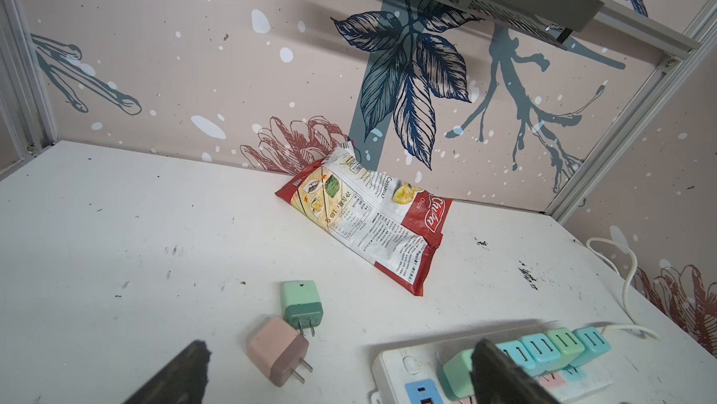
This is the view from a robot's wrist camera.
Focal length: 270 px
How far are the gripper fingertips from the pink plug? In centimetres, please. Round it. Number only.
=> 19
